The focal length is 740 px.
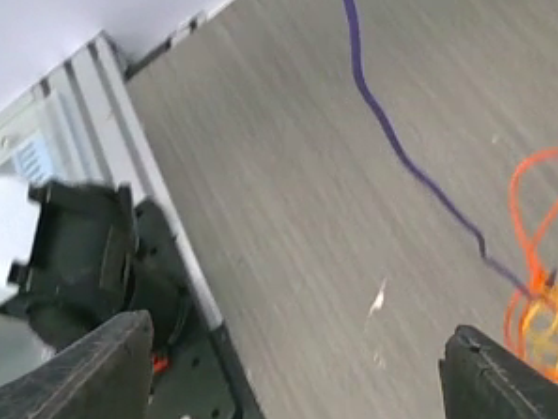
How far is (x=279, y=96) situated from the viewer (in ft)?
1.871

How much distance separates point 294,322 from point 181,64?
27.0 cm

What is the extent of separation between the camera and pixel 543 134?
1.476 ft

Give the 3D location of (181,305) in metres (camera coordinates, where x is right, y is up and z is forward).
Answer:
(-0.067, -0.066, 0.506)

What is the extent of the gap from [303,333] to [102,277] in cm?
13.4

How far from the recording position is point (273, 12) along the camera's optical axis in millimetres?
613

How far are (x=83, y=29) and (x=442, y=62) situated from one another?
14.21 inches

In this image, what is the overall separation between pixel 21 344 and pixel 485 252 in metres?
0.370

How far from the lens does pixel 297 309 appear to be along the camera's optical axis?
481 millimetres

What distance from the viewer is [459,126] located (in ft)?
1.580

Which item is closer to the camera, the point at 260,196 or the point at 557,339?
the point at 557,339

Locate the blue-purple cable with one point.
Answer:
(354,42)

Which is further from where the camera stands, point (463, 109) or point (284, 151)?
point (284, 151)

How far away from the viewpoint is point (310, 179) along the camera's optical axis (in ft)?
1.711

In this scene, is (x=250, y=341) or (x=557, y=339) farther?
(x=250, y=341)

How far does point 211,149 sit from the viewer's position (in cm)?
58.0

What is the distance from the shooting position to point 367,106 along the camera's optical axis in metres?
0.525

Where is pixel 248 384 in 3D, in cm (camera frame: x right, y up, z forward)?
(-1.9, -11.4, 47.5)
